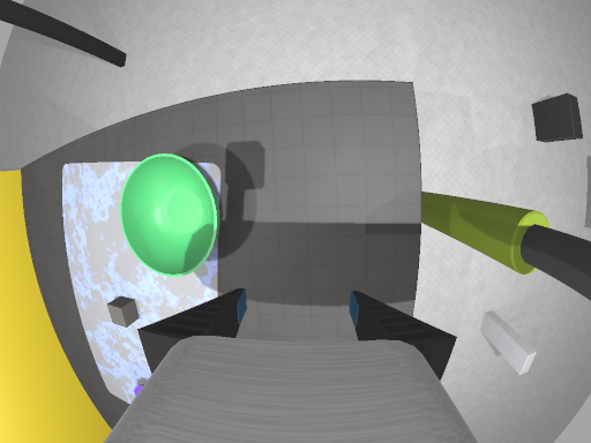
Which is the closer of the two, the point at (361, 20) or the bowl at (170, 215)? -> The bowl at (170, 215)
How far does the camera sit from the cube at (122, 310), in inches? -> Roughly 12 in
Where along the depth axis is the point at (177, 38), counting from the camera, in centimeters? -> Roughly 105 cm
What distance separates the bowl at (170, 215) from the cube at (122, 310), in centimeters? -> Roughly 18 cm
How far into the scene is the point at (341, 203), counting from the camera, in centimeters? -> Roughly 27 cm
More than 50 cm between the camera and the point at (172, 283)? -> Nope
